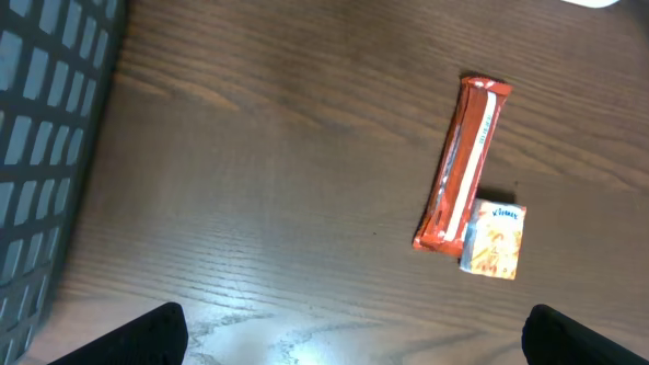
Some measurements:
Vertically, in the gripper's view, how far is the orange-and-white packet near column 485, row 92 from the jaws' center line, in meters?
Answer: In the gripper's frame, the orange-and-white packet near column 485, row 92 sits relative to its pointing line, up or down, at 0.013 meters up.
Does the end effector need a leftward or rightward shift to align with the orange-and-white packet near column 485, row 92?
Answer: Relative to the end effector, the orange-and-white packet near column 485, row 92 falls on the right.
How far forward of the tool tip is the orange-and-white packet near column 485, row 92, along the tool axis, in meters?
Answer: For the fingertips to be even with the orange-and-white packet near column 485, row 92, the arm must advance 0.284 meters.
